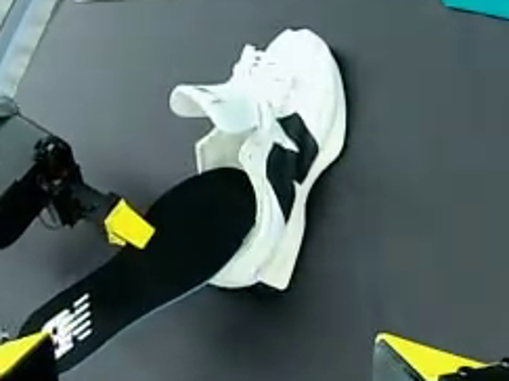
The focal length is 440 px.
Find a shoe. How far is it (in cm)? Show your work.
Pixel: (279, 111)
Edge pixels: (246, 46), (294, 264)
Size in the image = √((294 − 246)² + (264 − 46)²) = 223 px
Real size ≈ 23.5 cm
Distance = focal length × real size / size in the image = 440 × 23.5 / 223 = 46.4 cm
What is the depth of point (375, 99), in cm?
44.2
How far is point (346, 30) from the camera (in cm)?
48.2
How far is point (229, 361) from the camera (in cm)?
46.3
